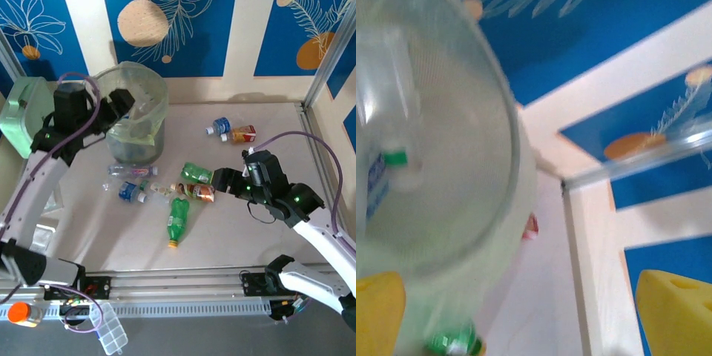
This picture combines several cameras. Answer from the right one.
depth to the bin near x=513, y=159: 0.260 metres.
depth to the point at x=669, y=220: 0.780 metres.
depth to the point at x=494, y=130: 0.290 metres.
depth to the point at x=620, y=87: 0.587 metres.
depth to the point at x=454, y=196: 0.292 metres.
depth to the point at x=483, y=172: 0.283 metres.
